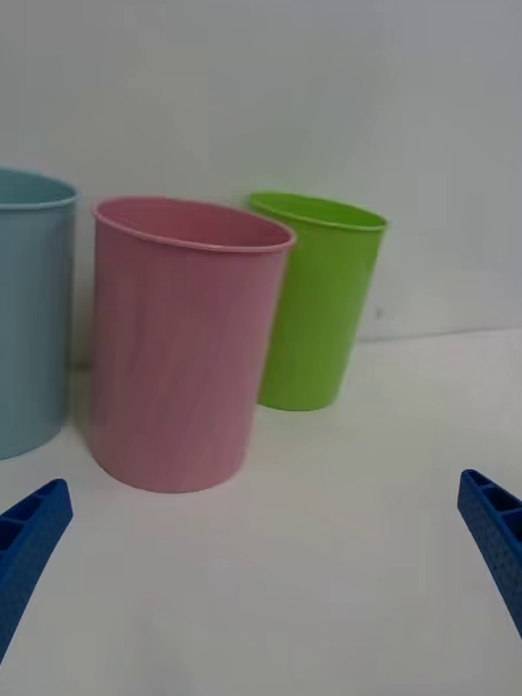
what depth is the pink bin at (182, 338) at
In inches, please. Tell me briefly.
Approximately 15.1 inches.
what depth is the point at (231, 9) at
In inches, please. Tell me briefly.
Approximately 20.4 inches.
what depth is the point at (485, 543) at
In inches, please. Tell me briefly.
Approximately 4.9 inches.
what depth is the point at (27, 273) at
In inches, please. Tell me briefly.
Approximately 15.5 inches.
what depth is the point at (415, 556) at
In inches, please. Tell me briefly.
Approximately 16.3 inches.
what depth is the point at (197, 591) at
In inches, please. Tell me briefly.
Approximately 14.0 inches.
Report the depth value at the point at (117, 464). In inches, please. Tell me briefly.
The depth is 17.6 inches.
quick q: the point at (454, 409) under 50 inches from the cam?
yep
